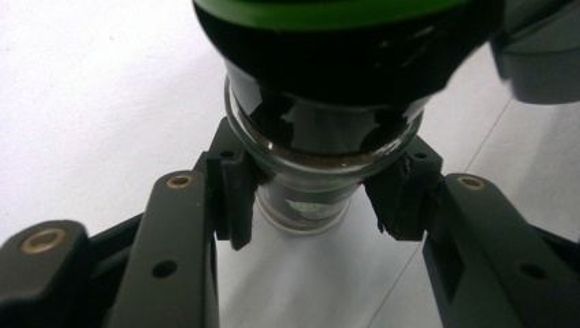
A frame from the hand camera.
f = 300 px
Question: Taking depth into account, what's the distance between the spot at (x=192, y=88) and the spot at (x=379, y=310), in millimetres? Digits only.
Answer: 136

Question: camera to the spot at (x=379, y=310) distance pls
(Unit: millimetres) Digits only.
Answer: 116

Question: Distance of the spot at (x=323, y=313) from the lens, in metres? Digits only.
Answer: 0.116

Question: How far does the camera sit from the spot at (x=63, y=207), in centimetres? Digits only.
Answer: 13.0

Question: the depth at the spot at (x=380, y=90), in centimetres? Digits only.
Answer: 3.3

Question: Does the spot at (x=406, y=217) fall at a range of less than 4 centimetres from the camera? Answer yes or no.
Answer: no

